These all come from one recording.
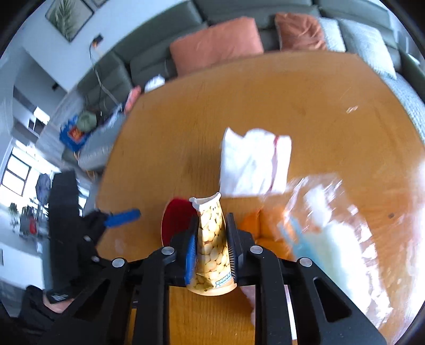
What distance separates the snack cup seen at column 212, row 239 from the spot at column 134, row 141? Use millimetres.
328

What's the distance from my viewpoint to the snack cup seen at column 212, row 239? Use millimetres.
100

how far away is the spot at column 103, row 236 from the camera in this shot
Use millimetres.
260

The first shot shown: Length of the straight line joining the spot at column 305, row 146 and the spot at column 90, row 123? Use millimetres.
1722

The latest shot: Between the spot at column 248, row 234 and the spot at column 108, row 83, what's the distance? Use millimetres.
1625

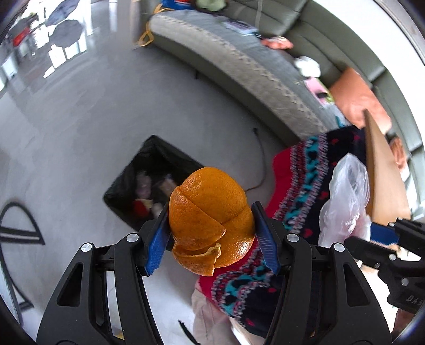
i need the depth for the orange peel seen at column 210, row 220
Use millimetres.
82

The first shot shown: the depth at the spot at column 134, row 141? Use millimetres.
342

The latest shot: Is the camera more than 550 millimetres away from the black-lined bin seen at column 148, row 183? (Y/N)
Y

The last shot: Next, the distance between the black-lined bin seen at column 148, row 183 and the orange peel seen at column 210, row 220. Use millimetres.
684

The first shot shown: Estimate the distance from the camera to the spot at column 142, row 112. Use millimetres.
396

